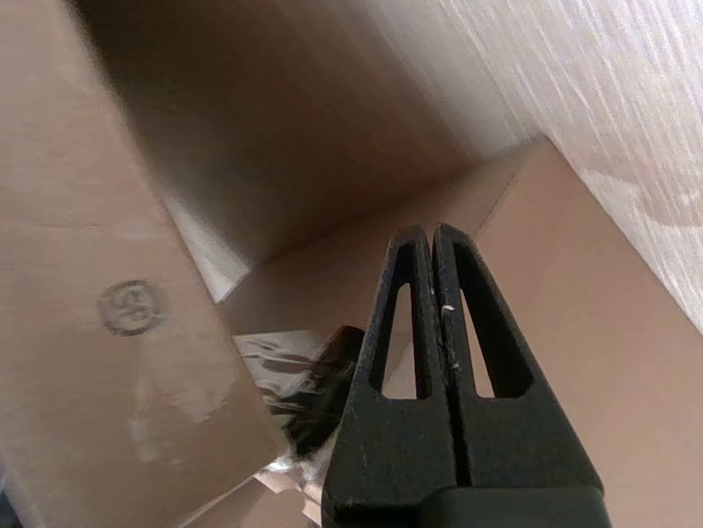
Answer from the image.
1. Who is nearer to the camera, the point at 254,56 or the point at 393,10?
the point at 393,10
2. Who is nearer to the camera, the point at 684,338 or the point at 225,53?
the point at 684,338
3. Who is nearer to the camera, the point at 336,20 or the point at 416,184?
the point at 336,20
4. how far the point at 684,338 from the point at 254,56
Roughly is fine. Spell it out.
twenty centimetres
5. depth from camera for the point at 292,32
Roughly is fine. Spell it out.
twenty centimetres
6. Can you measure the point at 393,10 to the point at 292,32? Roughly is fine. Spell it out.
five centimetres
